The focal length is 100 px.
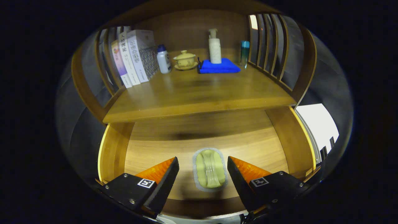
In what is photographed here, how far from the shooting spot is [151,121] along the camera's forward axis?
1.003ft

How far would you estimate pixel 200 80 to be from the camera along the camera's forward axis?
0.891ft

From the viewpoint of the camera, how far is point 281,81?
0.229 meters

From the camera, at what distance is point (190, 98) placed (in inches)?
8.53

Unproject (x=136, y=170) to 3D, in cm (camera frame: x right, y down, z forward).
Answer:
(-17.6, 16.7, 19.4)

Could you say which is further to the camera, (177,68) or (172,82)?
(177,68)

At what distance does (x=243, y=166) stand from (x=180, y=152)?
17.3 cm

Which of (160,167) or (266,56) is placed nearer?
(160,167)

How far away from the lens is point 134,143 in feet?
0.818

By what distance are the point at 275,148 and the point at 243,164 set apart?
7.81 inches

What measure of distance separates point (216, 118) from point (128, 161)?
0.310m

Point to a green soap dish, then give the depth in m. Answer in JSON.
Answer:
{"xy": [210, 168], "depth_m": 0.181}

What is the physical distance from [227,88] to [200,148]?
18.2 centimetres

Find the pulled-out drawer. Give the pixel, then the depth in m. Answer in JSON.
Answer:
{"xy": [148, 146], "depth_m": 0.247}

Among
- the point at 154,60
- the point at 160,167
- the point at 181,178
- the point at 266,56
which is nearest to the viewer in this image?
the point at 160,167

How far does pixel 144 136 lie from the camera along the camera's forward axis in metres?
0.268

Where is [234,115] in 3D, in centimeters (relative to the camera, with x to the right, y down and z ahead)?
(10.3, -0.2, 31.0)

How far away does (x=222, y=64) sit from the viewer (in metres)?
0.318

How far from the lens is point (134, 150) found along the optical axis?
0.235m
